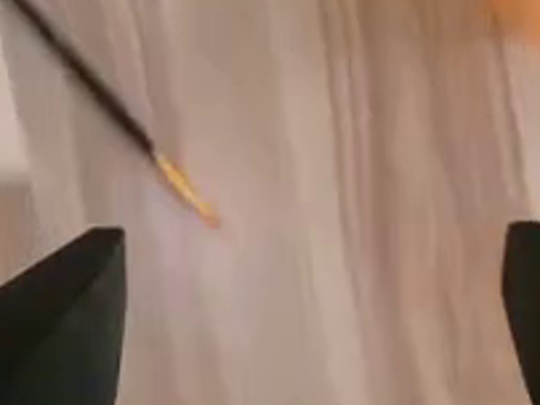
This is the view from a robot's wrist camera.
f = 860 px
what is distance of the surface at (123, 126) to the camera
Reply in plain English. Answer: The range from the camera to the surface at (123, 126) is 283 millimeters.
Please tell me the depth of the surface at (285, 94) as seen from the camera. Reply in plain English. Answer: The distance between the camera and the surface at (285, 94) comes out to 284 millimeters.
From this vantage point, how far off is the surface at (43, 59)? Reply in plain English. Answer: The camera is separated from the surface at (43, 59) by 278 millimeters.
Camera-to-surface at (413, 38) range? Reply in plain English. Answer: Along the camera's viewing axis, the surface at (413, 38) is 283 millimeters out.
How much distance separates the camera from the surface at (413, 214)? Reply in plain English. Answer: The range from the camera to the surface at (413, 214) is 294 millimeters.
